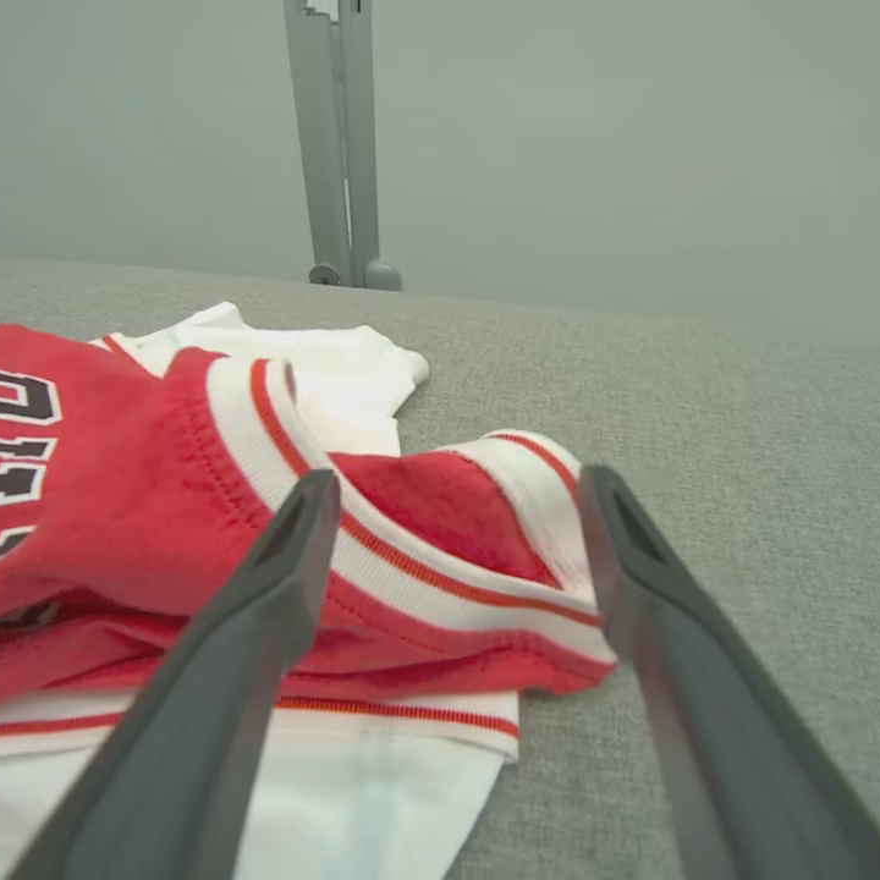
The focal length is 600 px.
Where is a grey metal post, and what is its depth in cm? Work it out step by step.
Position in the image: (340, 141)
Edge pixels: (299, 149), (376, 142)
Span in pixels = √((376 - 299)² + (149 - 142)²) = 77 px
Physical span ≈ 7.4 cm
Distance from the camera = focal length · physical span / span in pixels = 600 · 7.4 / 77 = 57.7 cm
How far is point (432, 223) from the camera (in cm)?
60.5
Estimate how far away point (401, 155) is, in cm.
56.6
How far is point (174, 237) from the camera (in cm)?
63.9
